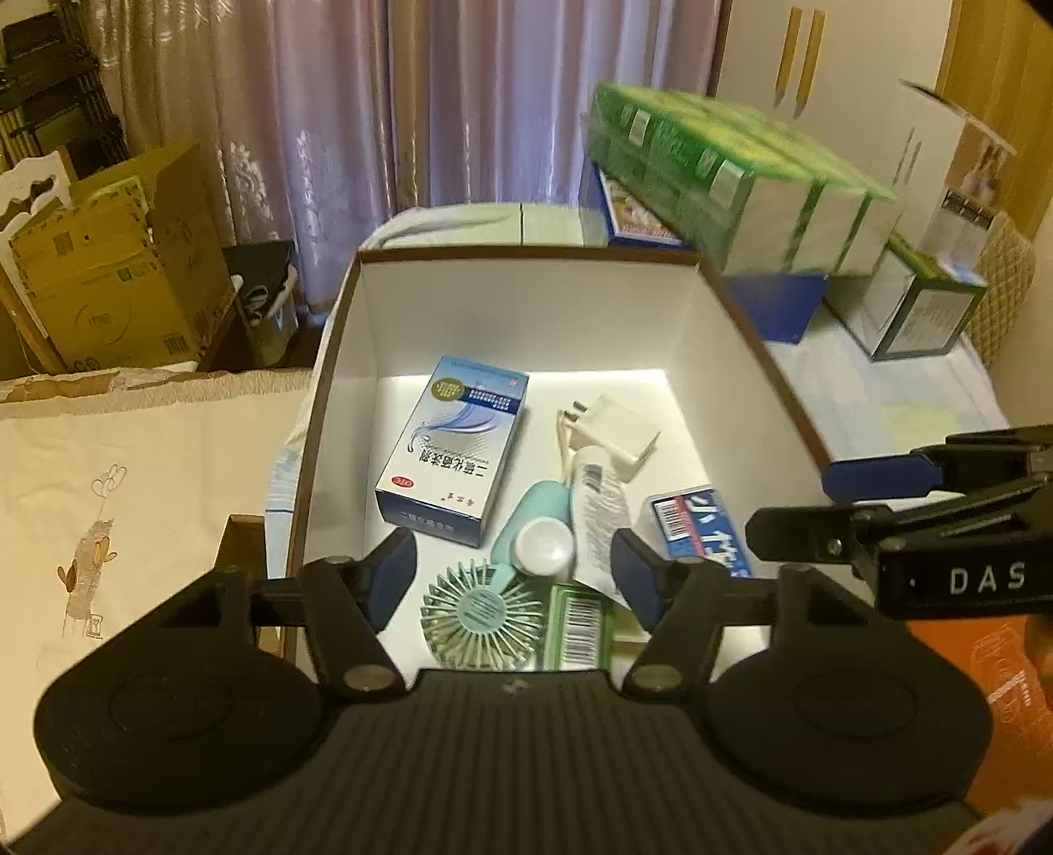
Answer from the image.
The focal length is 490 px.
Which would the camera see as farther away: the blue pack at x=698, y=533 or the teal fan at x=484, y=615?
The blue pack
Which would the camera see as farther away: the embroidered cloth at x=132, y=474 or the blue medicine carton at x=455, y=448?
The embroidered cloth
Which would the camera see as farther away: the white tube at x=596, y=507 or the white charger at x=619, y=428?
The white charger
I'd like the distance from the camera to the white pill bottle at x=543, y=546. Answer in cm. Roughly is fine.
22 centimetres
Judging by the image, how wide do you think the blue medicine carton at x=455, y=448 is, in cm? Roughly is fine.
7 centimetres
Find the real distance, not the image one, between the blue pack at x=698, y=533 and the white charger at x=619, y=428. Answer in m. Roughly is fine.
0.09 metres
